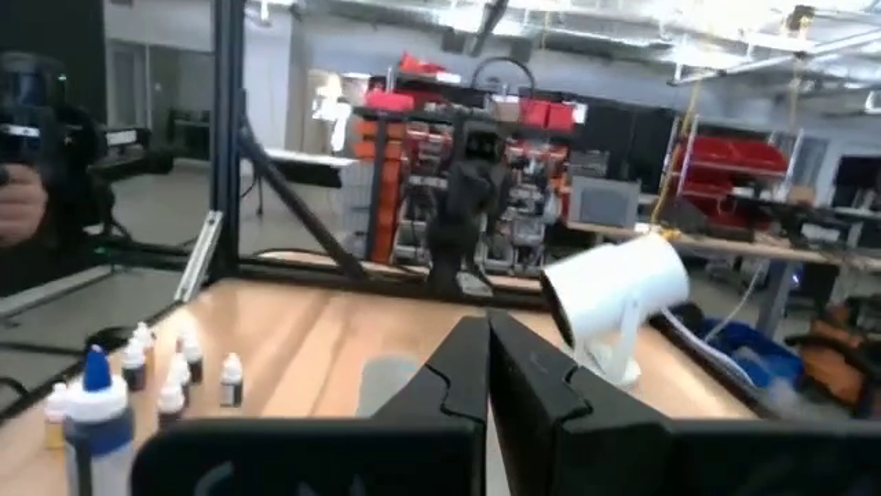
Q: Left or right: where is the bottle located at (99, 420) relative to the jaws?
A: left
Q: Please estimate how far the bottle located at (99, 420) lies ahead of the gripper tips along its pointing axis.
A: 10.8 cm
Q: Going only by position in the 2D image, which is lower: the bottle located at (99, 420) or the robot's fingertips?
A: the bottle located at (99, 420)
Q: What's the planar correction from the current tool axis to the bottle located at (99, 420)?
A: 20.9 cm left, then 12.6 cm down
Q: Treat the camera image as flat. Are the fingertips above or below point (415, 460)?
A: above
